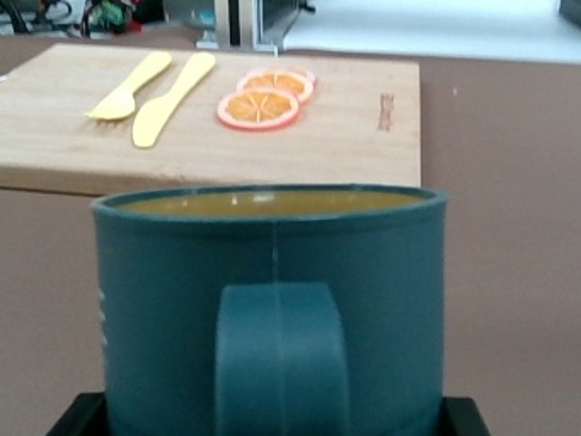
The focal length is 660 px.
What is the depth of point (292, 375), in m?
0.093
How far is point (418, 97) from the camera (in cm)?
49.4
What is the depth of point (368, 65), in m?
0.562
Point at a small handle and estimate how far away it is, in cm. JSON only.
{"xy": [283, 384], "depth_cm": 9.2}
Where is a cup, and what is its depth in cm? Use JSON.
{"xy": [271, 314], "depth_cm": 9.9}
